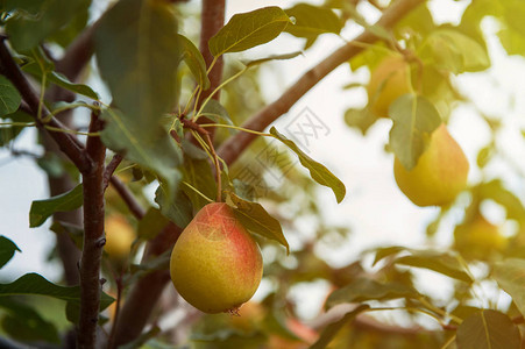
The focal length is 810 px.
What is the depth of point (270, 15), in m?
0.619
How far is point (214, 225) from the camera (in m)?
0.612
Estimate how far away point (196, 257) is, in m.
0.600
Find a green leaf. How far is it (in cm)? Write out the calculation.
Position in the image: (143, 148)
Opposite edges: (101, 115), (181, 177)
Span in the image = √((181 - 101)² + (177 - 115)²) = 101 px
Real span ≈ 6.3 cm
Distance = focal length × real span / span in the image = 810 × 6.3 / 101 = 50.5 cm
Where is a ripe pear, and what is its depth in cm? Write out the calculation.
Position in the image: (215, 261)
Opposite edges: (213, 203), (219, 312)
Span in the image = √((219 - 213)² + (312 - 203)²) = 109 px
Real span ≈ 8.2 cm
Distance = focal length × real span / span in the image = 810 × 8.2 / 109 = 60.9 cm
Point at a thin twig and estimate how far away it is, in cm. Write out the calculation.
Position in the image: (217, 168)
Opposite edges: (207, 133), (221, 200)
Span in the image = √((221 - 207)² + (200 - 133)²) = 68 px
Real span ≈ 5.4 cm
Distance = focal length × real span / span in the image = 810 × 5.4 / 68 = 64.3 cm
